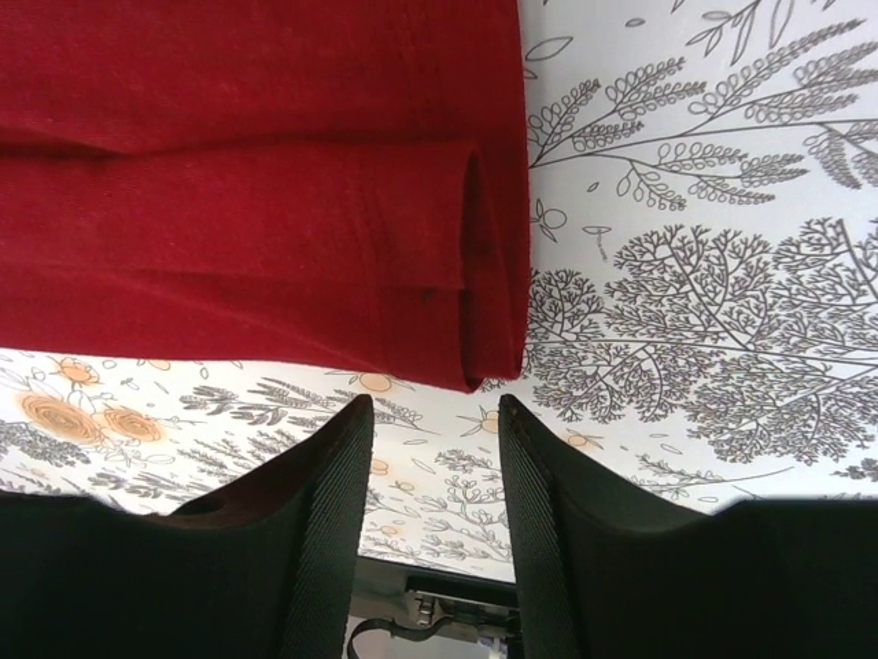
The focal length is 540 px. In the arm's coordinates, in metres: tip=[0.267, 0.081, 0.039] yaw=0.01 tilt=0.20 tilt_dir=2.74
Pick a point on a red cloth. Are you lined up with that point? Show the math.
Red cloth: at (242, 179)
Going straight down, the gripper lands at: (440, 381)
Error right in the picture ≈ -0.048 m
Error up in the picture ≈ 0.056 m
Picture right, in the arm's axes = (cos(yaw), sin(yaw)) = (cos(0.01), sin(0.01)) = (1.000, 0.010)
Picture up, in the arm's axes = (-sin(yaw), cos(yaw)) = (-0.010, 1.000)
Move = error right × picture right + error up × picture up = -0.048 × (1.000, 0.010) + 0.056 × (-0.010, 1.000) = (-0.049, 0.056) m
Goal = tip + move = (0.267, 0.081) + (-0.049, 0.056) = (0.218, 0.137) m
Distance to move = √((-0.049)² + 0.056²) = 0.074 m
Lined up (within 0.02 m)? 0.074 ≥ 0.02, so no
